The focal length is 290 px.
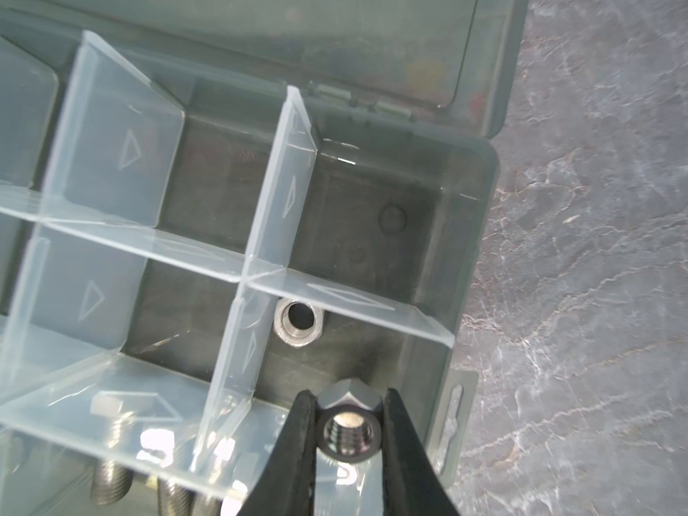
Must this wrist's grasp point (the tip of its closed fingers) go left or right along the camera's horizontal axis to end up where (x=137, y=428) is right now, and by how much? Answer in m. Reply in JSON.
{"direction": "left", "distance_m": 0.077}

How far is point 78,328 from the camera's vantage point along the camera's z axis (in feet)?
0.411

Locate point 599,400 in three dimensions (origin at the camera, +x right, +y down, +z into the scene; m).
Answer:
(0.129, 0.067, 0.147)

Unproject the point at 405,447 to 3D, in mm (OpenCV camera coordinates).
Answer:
(13, 38, 63)

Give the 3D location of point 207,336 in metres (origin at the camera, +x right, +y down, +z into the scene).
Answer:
(-0.072, 0.038, 0.155)

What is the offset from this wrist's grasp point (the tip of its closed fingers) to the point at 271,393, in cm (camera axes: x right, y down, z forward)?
(-3.8, 1.8, 5.7)

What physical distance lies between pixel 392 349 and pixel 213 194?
0.120 metres

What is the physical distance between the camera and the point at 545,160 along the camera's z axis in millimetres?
147

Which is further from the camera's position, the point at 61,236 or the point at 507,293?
the point at 507,293

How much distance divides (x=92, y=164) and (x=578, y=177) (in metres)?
0.220

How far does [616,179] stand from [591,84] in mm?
48

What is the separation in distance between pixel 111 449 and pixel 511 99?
0.723 feet

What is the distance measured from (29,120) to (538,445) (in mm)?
302

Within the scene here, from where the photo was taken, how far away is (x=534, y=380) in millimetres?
148

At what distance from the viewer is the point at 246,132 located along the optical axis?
149mm

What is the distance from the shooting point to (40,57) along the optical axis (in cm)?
14.1

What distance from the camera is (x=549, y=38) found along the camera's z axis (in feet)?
0.478

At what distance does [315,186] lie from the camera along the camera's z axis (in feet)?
0.488

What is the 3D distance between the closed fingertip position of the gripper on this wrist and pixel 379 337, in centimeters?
5.7

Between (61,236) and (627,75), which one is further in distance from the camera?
(627,75)

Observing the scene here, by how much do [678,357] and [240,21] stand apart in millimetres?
279

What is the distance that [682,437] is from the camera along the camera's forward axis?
0.475 ft

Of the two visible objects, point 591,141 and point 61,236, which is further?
point 591,141

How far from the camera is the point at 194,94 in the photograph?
129mm

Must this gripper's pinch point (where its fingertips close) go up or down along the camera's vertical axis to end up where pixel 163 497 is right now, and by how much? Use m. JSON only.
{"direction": "down", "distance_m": 0.058}
